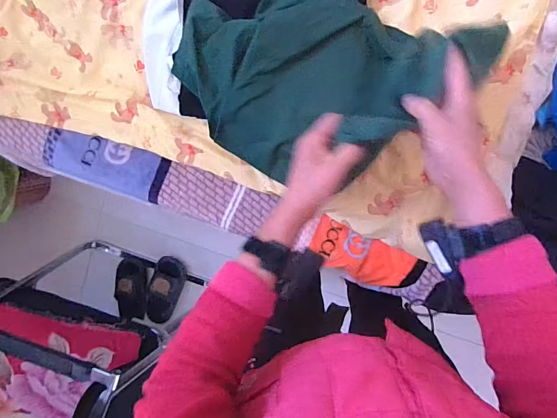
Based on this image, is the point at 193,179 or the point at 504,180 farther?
the point at 193,179

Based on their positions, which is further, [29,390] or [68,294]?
[68,294]

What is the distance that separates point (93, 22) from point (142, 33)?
10.8 centimetres

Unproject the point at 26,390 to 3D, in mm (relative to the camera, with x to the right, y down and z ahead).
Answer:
(-724, 521, 1069)

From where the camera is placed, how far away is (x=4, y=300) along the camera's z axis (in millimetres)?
970

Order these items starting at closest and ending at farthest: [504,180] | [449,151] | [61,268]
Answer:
1. [449,151]
2. [504,180]
3. [61,268]

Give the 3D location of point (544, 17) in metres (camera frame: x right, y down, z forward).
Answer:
(0.448, -0.322, 0.610)

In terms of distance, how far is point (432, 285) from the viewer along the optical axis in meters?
0.75

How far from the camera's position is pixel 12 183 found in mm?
1211

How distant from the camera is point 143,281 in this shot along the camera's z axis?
143.6 cm

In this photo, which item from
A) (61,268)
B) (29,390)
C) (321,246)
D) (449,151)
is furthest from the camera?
(61,268)

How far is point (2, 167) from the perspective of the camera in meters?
1.18

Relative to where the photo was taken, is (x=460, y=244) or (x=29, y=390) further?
(x=29, y=390)

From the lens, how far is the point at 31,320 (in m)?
1.02

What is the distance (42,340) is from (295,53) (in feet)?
3.29

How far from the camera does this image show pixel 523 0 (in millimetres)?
611

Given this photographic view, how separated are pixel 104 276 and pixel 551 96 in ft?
5.07

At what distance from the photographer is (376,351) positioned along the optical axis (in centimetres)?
38.1

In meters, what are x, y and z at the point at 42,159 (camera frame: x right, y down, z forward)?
(-0.547, -0.114, 0.859)

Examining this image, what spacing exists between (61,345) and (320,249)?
0.79 meters

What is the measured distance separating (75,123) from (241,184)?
0.40m

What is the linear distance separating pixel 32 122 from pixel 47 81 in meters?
0.10

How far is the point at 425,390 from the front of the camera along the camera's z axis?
0.30 metres
